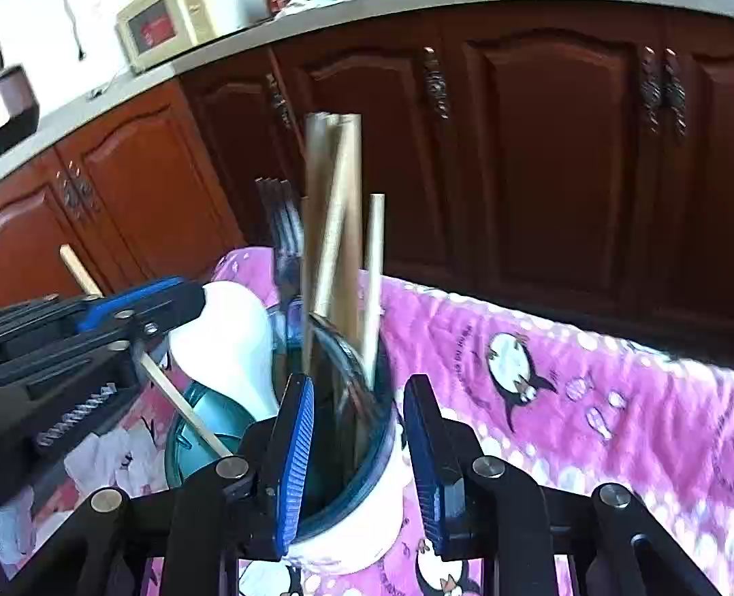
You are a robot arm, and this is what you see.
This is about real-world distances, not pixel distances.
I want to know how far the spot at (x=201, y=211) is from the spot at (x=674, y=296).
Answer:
Straight line: 51.2 inches.
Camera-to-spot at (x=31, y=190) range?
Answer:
Roughly 29.5 inches from the viewpoint.
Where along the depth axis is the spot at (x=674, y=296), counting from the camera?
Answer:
Its depth is about 28.7 inches.
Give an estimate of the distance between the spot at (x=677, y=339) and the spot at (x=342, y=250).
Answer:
Looks like 38.1 inches.
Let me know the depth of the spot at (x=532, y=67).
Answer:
I'd say 23.7 inches.
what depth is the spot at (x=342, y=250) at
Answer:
Its depth is about 7.0 inches.
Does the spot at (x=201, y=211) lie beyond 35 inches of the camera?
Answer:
Yep
